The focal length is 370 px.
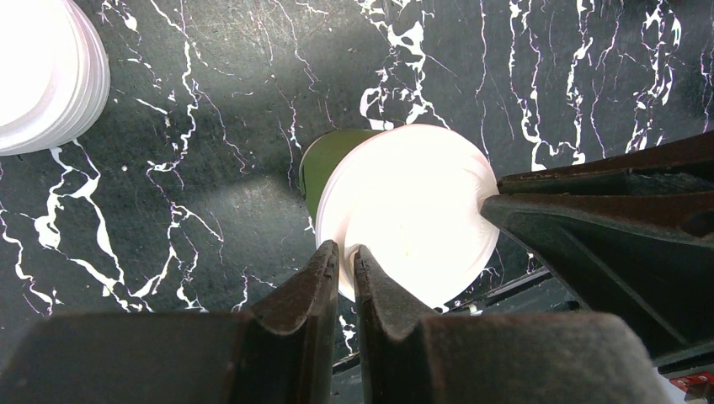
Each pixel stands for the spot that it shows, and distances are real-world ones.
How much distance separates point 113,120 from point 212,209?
0.076 m

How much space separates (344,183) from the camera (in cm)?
14.6

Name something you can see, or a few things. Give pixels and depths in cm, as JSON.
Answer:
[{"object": "dark green cup", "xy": [324, 163], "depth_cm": 21.3}, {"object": "white lid", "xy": [412, 210], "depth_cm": 15.2}]

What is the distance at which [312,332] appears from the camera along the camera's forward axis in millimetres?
72

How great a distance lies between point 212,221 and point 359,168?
0.140 m

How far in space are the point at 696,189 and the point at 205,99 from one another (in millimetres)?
230

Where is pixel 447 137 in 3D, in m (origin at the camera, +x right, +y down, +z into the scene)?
(0.040, -0.028, 0.150)

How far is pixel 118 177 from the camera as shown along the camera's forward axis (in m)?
0.217

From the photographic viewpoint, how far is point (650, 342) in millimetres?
123

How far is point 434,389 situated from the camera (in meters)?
0.033

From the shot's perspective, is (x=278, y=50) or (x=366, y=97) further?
(x=366, y=97)

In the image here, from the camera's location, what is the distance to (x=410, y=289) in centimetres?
16.0

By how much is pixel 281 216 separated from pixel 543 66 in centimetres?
24.5

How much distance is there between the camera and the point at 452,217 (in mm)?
158

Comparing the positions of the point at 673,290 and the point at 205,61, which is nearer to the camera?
the point at 673,290

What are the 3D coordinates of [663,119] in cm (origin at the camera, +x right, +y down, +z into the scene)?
(32.1, -8.8, 36.7)

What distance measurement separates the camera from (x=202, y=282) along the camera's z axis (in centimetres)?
25.4

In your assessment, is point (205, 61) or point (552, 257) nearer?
point (552, 257)
